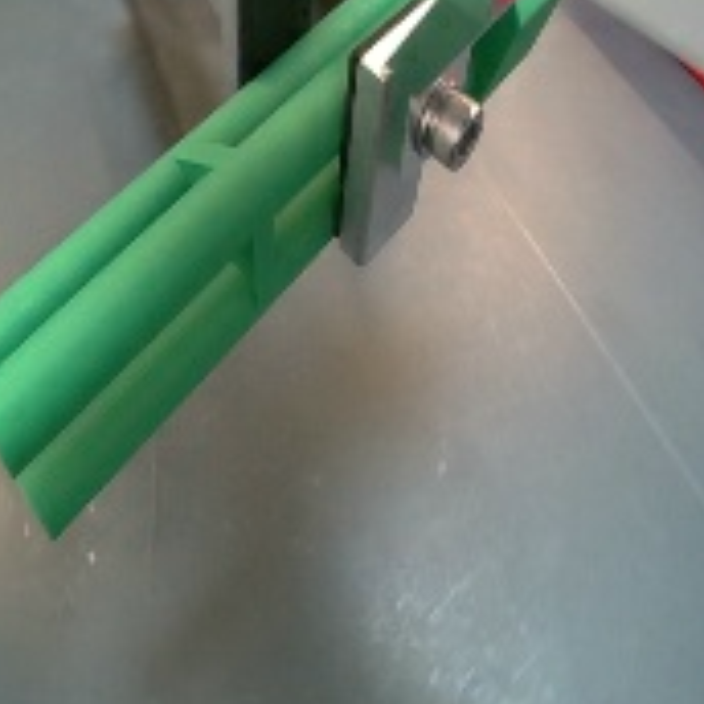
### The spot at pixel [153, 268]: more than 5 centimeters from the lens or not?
yes

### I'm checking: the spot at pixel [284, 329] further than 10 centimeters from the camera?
yes

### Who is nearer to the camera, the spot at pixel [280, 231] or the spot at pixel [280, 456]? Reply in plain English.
It looks like the spot at pixel [280, 231] is nearer.

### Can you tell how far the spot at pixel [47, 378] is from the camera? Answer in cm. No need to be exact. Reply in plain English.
The depth is 9 centimeters.

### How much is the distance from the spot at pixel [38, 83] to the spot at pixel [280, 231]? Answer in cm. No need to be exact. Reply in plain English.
It comes to 24 centimeters.

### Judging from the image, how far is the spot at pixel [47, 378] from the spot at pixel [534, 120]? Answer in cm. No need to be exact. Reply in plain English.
My estimate is 27 centimeters.

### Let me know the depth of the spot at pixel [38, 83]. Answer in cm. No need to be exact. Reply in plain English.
It's roughly 30 centimeters from the lens.

